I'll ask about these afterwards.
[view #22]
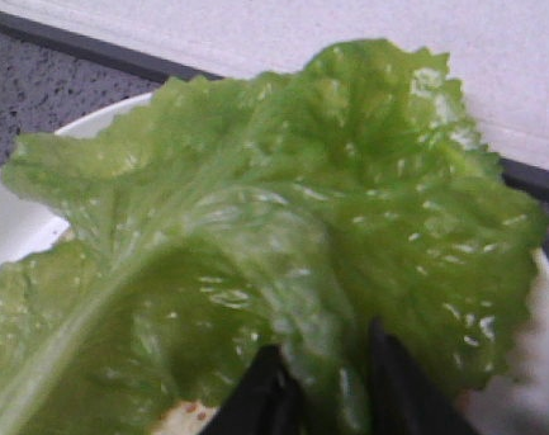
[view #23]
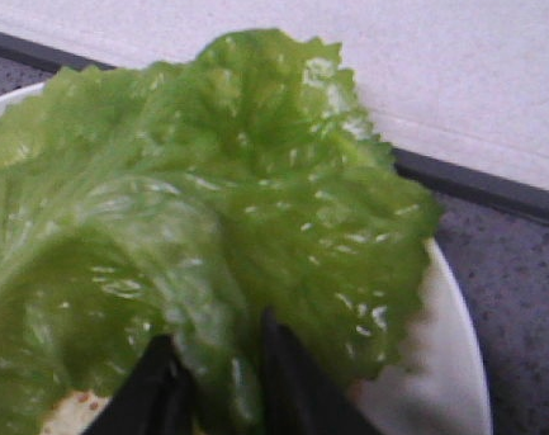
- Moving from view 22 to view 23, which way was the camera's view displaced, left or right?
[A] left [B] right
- [B] right
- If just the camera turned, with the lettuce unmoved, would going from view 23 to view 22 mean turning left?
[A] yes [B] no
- [A] yes
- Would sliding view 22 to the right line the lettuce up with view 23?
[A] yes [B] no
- [B] no
